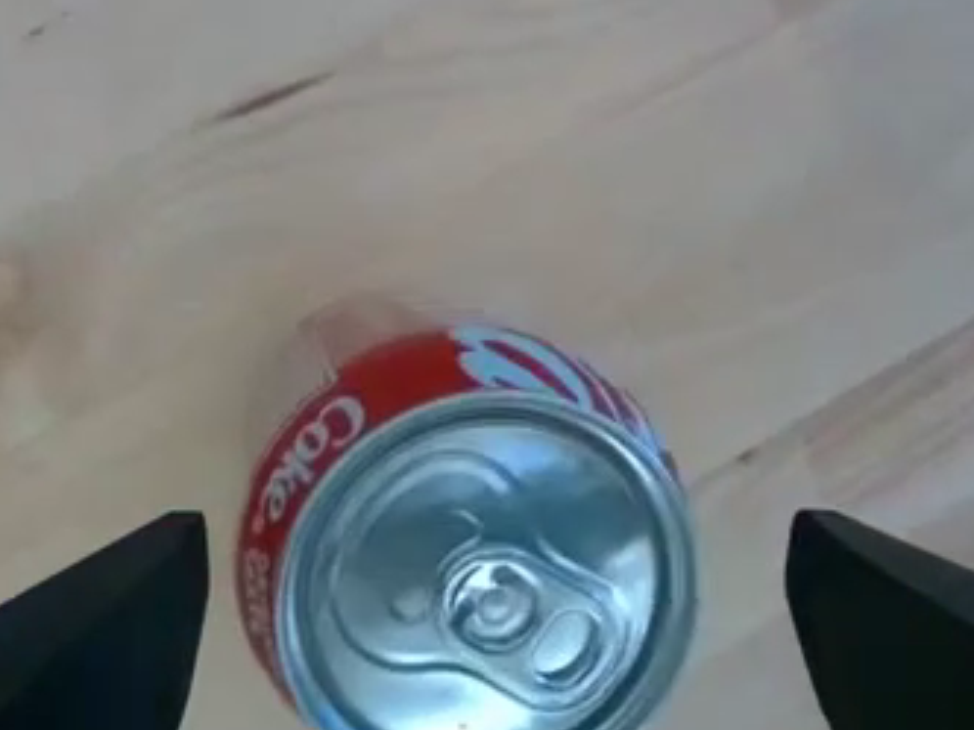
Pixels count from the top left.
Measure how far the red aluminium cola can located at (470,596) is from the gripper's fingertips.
2.8 centimetres

